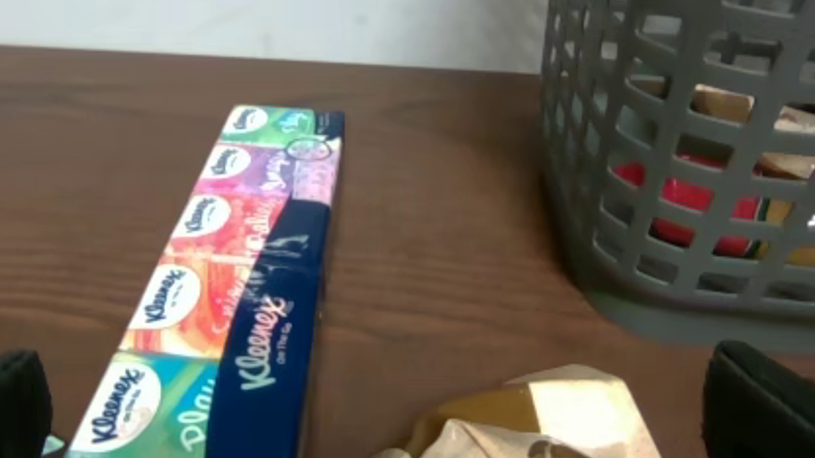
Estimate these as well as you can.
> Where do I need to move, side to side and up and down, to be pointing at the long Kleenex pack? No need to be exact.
The gripper is lined up with the long Kleenex pack once it moves 54 millimetres to the left and 103 millimetres down.
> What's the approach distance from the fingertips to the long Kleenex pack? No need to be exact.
The gripper's remaining advance to be level with the long Kleenex pack is 75 millimetres.
